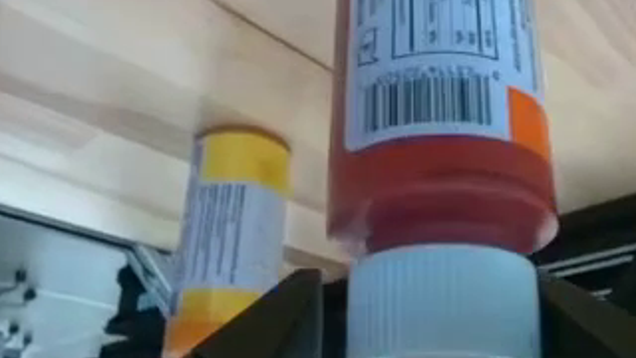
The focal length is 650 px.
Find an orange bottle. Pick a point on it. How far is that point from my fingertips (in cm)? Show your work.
Where the fingertips would meet: at (432, 305), depth ≈ 10.9 cm
Orange bottle: at (434, 38), depth ≈ 9.6 cm
Ahead = object depth − fingertip depth = 9.6 − 10.9 = -1.3 cm
Right of the fingertips ≈ -0.1 cm
Down from the fingertips ≈ -4.2 cm
Distance = √(ahead² + right² + down²) = √((-1.3)² + (-0.1)² + (-4.2)²) = 4.4 cm
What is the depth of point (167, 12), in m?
0.167
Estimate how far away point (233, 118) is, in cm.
21.5
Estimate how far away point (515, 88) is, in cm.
9.7
